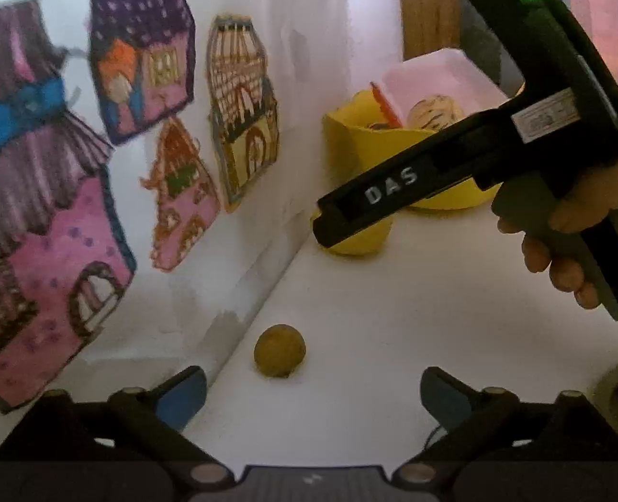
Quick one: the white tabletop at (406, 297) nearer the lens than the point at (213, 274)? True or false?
false

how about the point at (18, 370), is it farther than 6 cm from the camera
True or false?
true

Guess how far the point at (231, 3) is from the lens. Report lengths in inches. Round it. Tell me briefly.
The point at (231, 3) sits 6 in from the camera.

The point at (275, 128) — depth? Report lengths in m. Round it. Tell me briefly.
From the viewpoint of this photo, the point at (275, 128) is 0.22 m away.

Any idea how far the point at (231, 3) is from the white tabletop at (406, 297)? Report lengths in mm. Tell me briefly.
The distance from the point at (231, 3) to the white tabletop at (406, 297) is 215 mm.

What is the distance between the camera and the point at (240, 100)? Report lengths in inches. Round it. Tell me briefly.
Measured from the camera, the point at (240, 100) is 7 in away.

